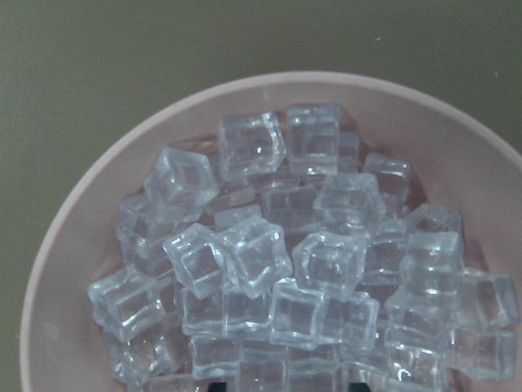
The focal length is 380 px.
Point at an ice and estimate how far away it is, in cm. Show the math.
Pixel: (329, 259)
Edge pixels: (293, 260), (363, 269)
Apparent size = √((363 - 293)² + (269 - 260)²) = 71 px
True size ≈ 3.0 cm
Distance from the camera = focal length · true size / apparent size = 380 · 3.0 / 71 = 16.1 cm
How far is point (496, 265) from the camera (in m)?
0.164
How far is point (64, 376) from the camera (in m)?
0.149
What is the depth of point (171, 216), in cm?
15.5
